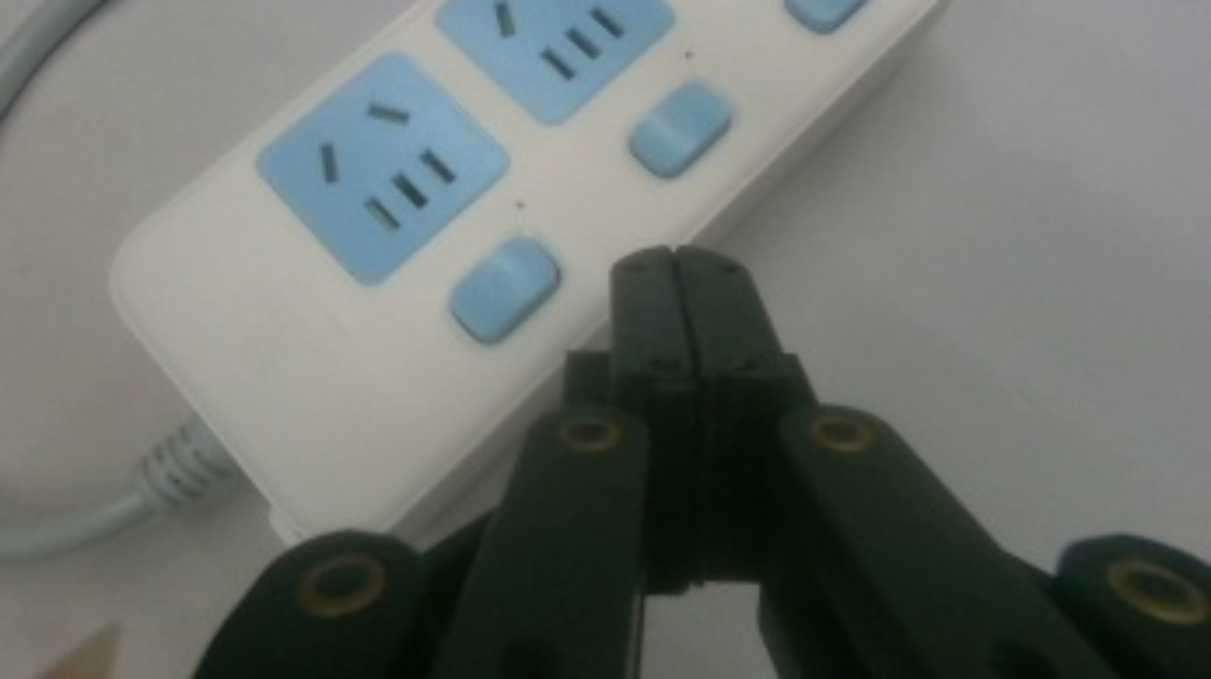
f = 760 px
The camera sees the blue switch at a depth of 12.7 centimeters.
By my estimate, the white power strip is 13.3 centimeters from the camera.
Judging from the image, the blue switch is about 1.9 centimeters long.
